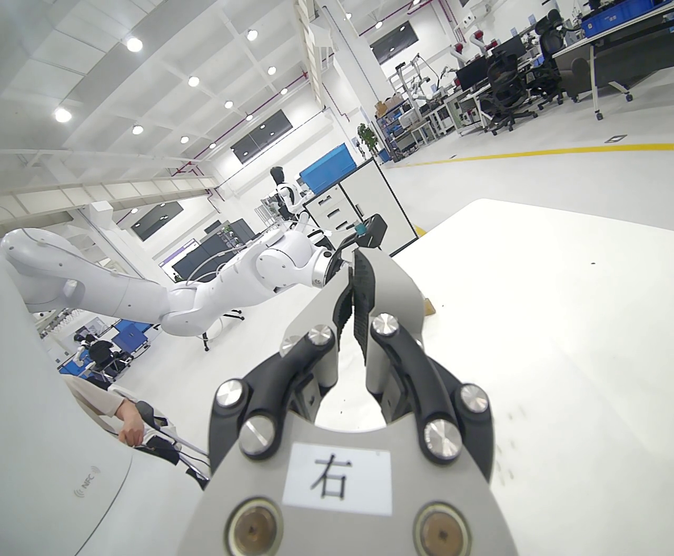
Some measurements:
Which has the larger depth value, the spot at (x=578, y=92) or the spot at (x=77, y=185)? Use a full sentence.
Looking at the spot at (x=578, y=92) and the spot at (x=77, y=185), the one further back is the spot at (x=77, y=185).
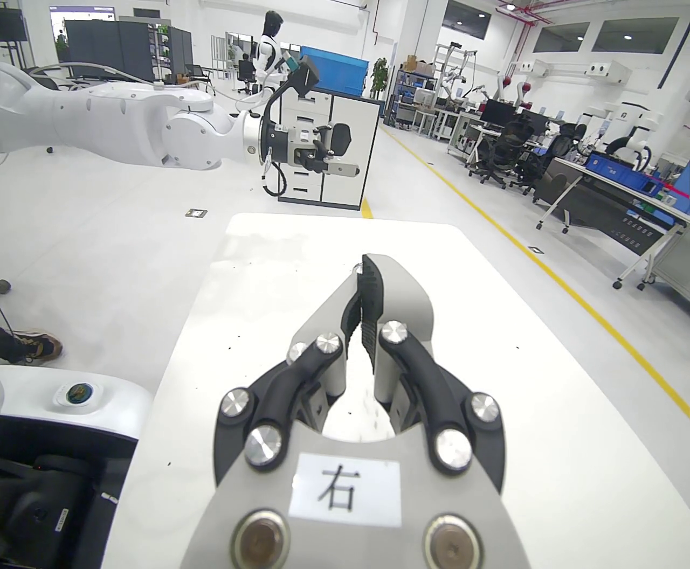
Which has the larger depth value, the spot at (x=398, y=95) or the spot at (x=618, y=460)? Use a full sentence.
Looking at the spot at (x=398, y=95) and the spot at (x=618, y=460), the one further back is the spot at (x=398, y=95).
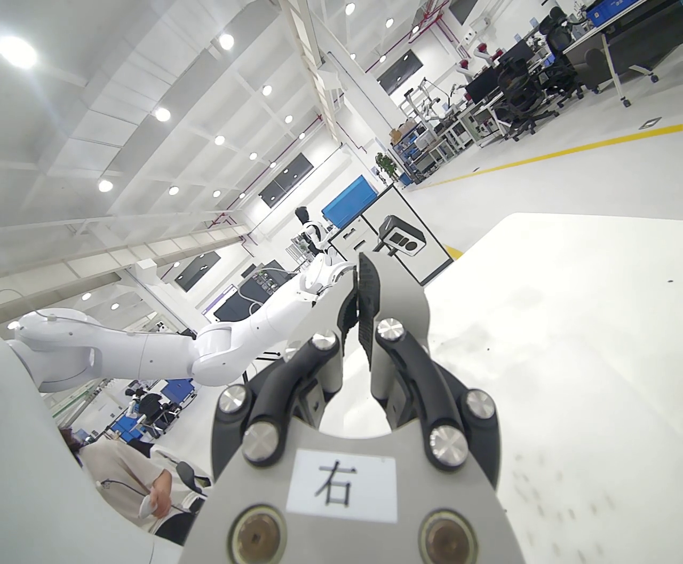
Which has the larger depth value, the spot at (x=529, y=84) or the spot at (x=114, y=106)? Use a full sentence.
Looking at the spot at (x=529, y=84) and the spot at (x=114, y=106), the one further back is the spot at (x=529, y=84).
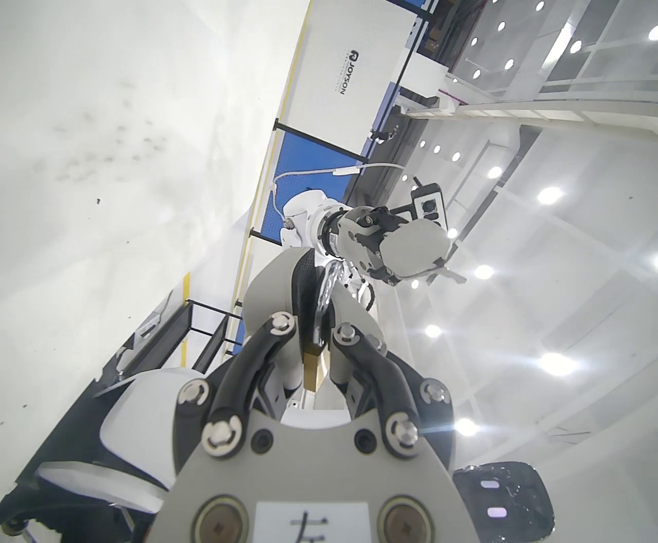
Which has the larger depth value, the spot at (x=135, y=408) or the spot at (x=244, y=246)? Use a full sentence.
Looking at the spot at (x=135, y=408) and the spot at (x=244, y=246), the one further back is the spot at (x=244, y=246).
